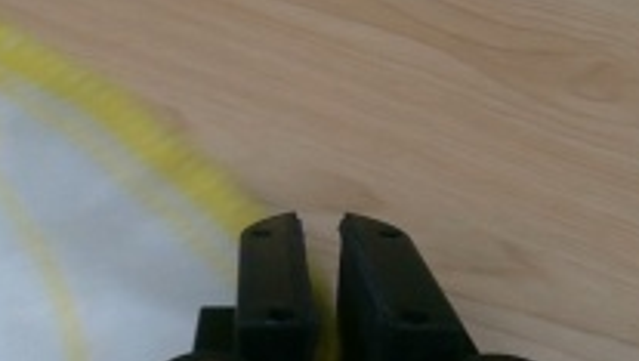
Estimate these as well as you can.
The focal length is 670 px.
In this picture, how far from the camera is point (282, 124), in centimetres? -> 16.6 centimetres
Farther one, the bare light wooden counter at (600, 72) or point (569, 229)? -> the bare light wooden counter at (600, 72)
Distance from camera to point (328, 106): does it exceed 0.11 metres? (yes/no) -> yes
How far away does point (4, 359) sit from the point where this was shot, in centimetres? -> 12.8 centimetres
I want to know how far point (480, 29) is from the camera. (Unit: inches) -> 7.4 inches
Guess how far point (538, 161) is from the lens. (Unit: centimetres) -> 16.6 centimetres
